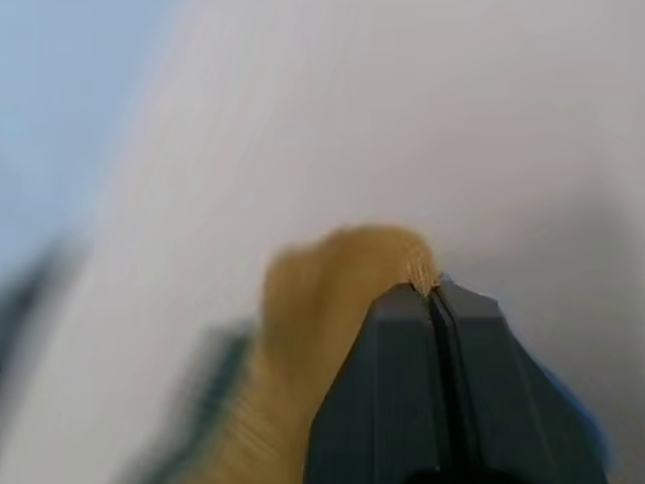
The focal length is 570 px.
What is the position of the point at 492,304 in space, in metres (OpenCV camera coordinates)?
(0.024, 0.009, 0.079)

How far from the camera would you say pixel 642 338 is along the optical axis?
4.75 inches

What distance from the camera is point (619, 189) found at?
0.146 metres

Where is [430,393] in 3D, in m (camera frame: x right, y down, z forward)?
(0.012, 0.017, 0.064)

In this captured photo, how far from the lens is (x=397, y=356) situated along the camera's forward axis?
0.225 ft

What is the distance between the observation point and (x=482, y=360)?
67 mm

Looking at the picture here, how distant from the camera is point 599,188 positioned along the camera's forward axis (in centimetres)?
15.0

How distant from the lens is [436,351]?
72mm

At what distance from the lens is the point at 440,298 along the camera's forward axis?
83 millimetres

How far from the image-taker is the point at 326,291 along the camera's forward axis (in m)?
0.122

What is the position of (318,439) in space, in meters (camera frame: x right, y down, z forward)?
(0.000, 0.022, 0.062)

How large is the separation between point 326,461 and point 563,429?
26mm

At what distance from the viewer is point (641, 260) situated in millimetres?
131
